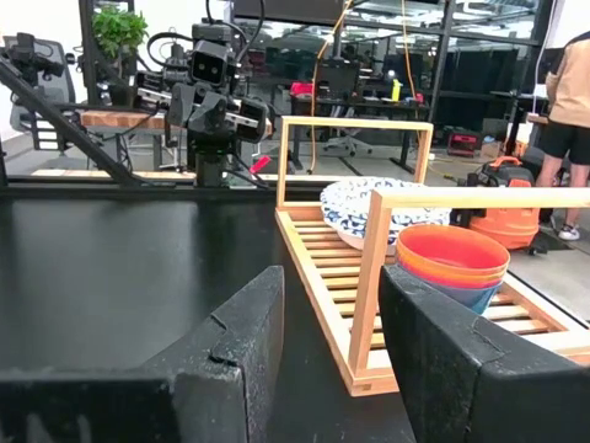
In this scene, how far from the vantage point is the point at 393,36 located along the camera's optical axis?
3.777 m

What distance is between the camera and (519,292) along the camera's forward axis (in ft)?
1.441

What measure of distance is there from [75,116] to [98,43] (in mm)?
291

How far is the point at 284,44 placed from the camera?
3426 mm

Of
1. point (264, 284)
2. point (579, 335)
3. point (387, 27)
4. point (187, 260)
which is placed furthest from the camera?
point (387, 27)

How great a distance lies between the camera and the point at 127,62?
1.697m

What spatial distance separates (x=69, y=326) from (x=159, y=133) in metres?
1.380

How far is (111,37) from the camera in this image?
1549mm

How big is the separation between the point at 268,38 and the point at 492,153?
2.380 metres

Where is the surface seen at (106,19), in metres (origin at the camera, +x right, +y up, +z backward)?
(-0.699, 0.750, -1.513)

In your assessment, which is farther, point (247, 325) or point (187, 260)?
point (187, 260)

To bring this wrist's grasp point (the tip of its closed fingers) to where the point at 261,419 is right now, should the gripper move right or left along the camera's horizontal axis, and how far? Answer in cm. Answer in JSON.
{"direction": "left", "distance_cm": 2.0}

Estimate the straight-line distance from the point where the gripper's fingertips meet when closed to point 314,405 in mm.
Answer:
212

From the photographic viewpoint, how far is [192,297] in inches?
16.31

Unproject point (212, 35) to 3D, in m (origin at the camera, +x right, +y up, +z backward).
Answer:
(-0.112, 0.252, -0.551)

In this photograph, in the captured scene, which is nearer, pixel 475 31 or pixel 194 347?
pixel 194 347

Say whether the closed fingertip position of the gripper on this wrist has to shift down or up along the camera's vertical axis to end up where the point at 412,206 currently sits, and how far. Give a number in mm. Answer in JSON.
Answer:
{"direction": "up", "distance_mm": 28}

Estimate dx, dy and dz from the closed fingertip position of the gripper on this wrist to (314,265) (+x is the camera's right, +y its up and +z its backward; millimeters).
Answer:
(8, -31, -348)

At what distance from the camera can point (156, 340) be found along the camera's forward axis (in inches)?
13.65

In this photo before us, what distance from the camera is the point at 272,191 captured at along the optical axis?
2.385 ft

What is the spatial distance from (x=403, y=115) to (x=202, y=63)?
3.311m

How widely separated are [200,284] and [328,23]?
3.538 m

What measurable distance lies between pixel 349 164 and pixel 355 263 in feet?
10.521

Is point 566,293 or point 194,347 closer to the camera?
point 194,347

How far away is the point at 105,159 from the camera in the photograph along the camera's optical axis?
0.670m

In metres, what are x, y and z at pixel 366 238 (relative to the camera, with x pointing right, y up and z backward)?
(0.049, -0.011, -0.276)

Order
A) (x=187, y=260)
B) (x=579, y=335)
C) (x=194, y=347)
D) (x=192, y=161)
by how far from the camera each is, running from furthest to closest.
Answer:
1. (x=192, y=161)
2. (x=187, y=260)
3. (x=579, y=335)
4. (x=194, y=347)
